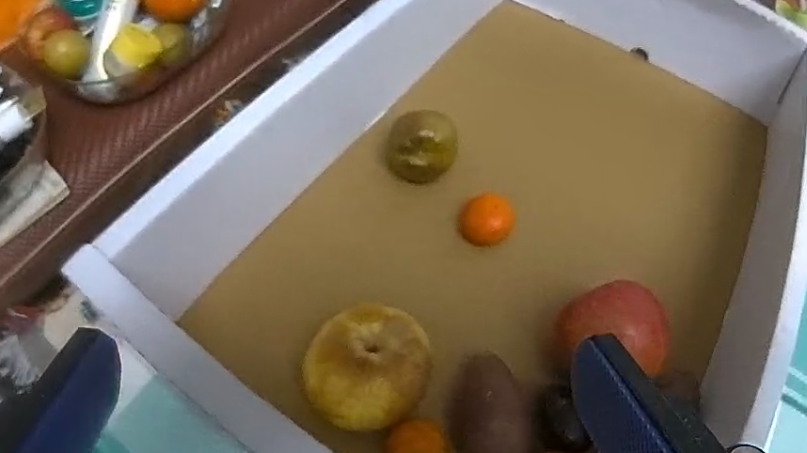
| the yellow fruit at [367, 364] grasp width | 6 cm |
